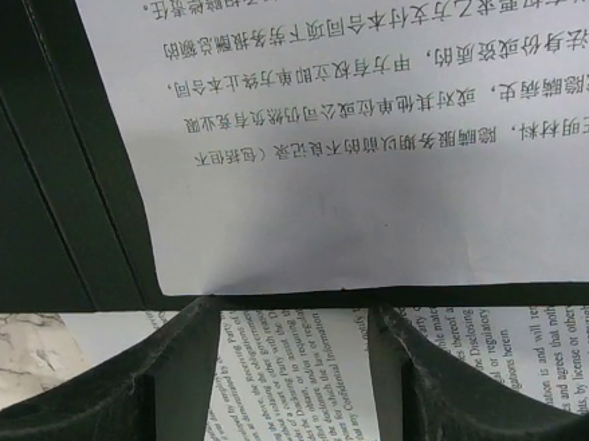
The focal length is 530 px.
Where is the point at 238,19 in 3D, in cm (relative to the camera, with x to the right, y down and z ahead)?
(-1.2, -4.4, 11.8)

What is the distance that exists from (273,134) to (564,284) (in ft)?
0.269

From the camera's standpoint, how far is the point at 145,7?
0.123 m

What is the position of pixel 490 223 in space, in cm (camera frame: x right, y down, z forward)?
(4.7, 0.1, 12.5)

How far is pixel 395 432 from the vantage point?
4.07 inches

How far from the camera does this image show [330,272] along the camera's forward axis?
0.143 metres

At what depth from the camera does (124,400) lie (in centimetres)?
8.1

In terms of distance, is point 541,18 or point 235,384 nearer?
point 541,18

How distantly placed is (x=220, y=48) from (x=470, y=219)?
71mm

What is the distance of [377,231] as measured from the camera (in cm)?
13.4

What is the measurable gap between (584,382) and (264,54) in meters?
0.121

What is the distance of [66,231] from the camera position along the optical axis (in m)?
0.162

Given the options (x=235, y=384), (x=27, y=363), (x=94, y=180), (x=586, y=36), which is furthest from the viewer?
(x=27, y=363)

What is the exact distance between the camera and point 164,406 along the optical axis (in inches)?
3.76

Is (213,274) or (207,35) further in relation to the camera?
(213,274)

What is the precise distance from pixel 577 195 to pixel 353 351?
76 millimetres

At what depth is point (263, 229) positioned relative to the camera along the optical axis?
14.2 centimetres

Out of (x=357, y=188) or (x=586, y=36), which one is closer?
(x=586, y=36)

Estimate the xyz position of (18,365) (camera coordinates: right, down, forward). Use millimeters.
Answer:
(-108, 57, 205)

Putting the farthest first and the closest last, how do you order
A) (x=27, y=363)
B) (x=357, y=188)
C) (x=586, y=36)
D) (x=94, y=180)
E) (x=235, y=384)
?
(x=27, y=363) > (x=235, y=384) > (x=94, y=180) > (x=357, y=188) > (x=586, y=36)

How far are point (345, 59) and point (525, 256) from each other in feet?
0.210

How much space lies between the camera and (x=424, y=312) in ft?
0.470
